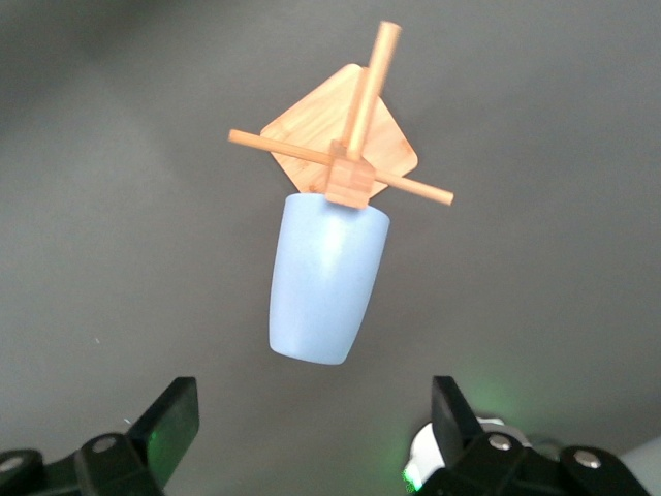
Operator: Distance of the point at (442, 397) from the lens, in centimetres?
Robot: 13.3
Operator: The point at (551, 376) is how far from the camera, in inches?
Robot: 26.4
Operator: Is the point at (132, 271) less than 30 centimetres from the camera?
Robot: No
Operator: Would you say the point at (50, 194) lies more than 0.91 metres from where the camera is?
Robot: No
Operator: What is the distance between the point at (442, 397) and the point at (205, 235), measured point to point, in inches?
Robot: 20.3
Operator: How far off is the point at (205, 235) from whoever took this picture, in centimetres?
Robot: 59.1
